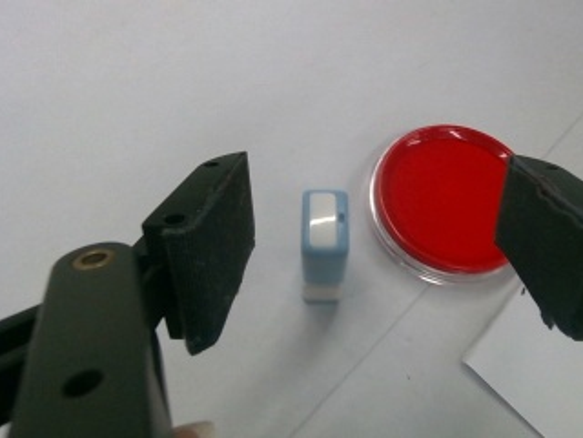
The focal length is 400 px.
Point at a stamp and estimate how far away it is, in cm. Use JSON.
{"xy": [325, 241], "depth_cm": 12.0}
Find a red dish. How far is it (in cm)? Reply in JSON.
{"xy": [438, 205], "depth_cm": 17.9}
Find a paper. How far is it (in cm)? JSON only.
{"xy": [520, 384], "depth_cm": 15.9}
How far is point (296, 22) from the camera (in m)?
0.24
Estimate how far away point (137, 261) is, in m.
0.07
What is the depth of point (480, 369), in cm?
16.0
